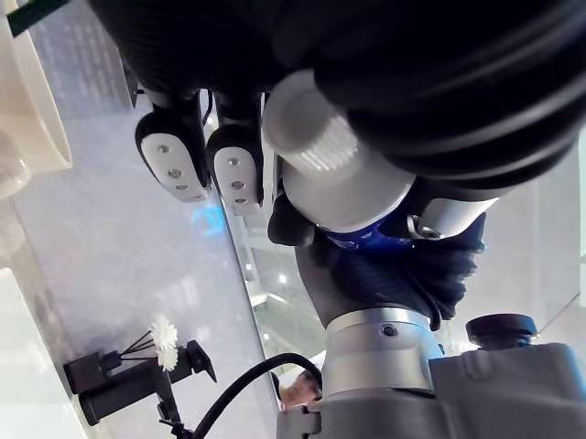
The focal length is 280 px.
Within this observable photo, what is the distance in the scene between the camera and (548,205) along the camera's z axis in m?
0.932

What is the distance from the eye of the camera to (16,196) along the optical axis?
0.378 metres

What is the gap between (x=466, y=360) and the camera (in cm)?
10.6

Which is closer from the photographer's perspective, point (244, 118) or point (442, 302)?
point (244, 118)

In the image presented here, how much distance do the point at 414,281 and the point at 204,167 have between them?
4.51 inches

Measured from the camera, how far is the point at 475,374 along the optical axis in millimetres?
105

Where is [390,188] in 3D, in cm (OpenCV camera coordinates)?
(2.6, -1.1, 8.0)

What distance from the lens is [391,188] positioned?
80mm

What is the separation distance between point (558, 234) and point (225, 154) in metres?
1.241

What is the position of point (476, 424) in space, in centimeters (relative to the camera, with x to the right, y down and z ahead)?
(6.6, 7.4, 10.2)

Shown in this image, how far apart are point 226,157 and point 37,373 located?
0.360 m

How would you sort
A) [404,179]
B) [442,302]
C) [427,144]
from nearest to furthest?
[427,144]
[404,179]
[442,302]

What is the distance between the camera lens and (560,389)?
9.7 centimetres

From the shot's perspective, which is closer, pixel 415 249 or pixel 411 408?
pixel 411 408

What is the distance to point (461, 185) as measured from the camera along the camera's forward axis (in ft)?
0.220

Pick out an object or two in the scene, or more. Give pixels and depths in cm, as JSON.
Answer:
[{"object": "white ribbed cap", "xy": [321, 151], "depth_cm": 7.2}]

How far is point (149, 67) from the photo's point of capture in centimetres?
6.7

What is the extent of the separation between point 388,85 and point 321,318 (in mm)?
125
